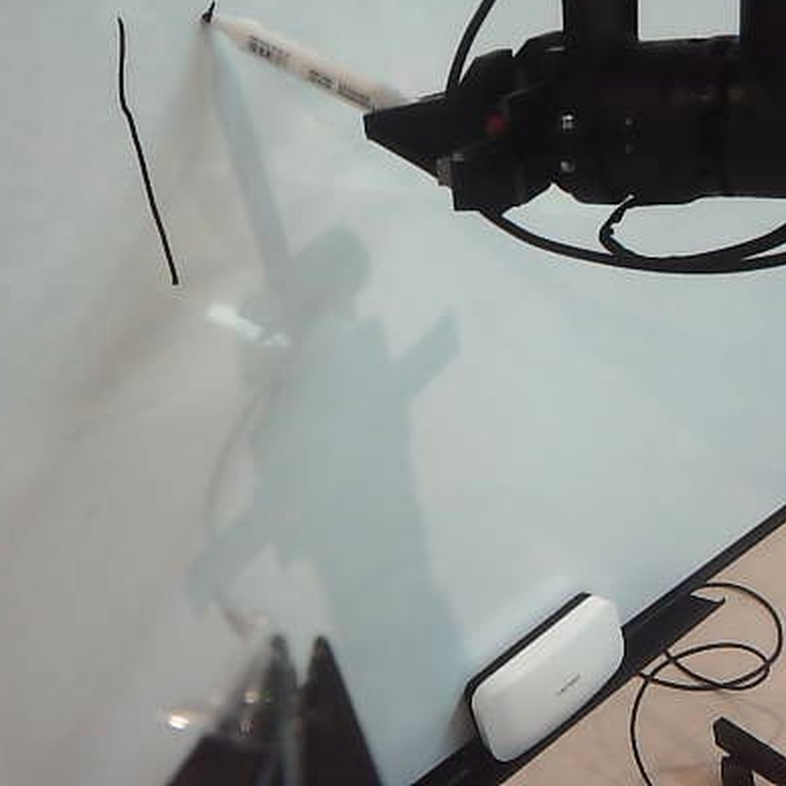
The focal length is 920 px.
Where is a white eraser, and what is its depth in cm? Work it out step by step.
Position in the image: (543, 679)
Opposite edges: (481, 730), (619, 620)
Size in the image = √((619 - 481)² + (730 - 620)²) = 176 px
Physical size ≈ 13.0 cm
Depth = focal length · physical size / size in the image = 920 · 13.0 / 176 = 68.0 cm
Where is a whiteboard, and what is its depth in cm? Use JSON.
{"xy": [23, 462], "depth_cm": 43.7}
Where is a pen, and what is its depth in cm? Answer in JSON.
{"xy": [300, 61], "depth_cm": 47.3}
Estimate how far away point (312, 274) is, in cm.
50.4
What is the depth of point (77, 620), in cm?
46.9
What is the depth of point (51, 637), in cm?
46.3
